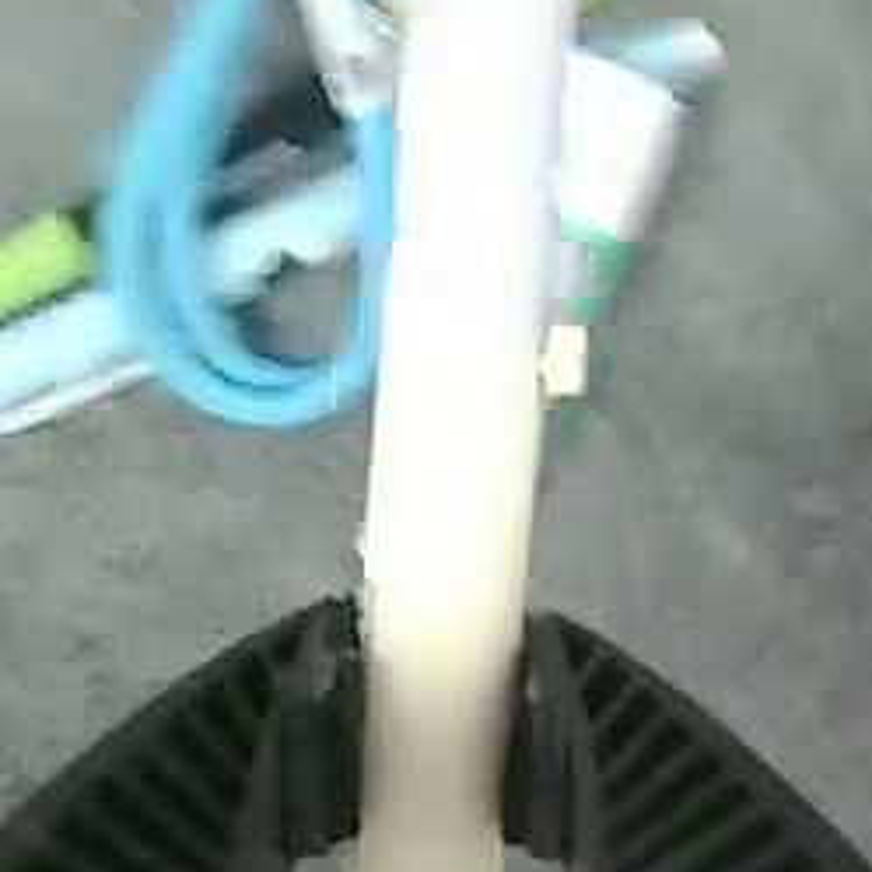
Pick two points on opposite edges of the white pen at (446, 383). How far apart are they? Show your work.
Real size ≈ 1.4 cm
Edge pixels: (375, 378), (542, 391)
Size in pixels = √((542 - 375)² + (391 - 378)²) = 168 px
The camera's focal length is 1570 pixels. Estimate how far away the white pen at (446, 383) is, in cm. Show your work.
Distance from the camera = focal length · real size / size in pixels = 1570 · 1.4 / 168 = 13.1 cm
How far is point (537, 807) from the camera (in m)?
0.125
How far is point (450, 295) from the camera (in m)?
0.130
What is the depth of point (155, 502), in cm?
24.3
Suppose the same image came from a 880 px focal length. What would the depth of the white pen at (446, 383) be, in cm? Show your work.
Distance from the camera = focal length · real size / size in pixels = 880 · 1.4 / 168 = 7.3 cm
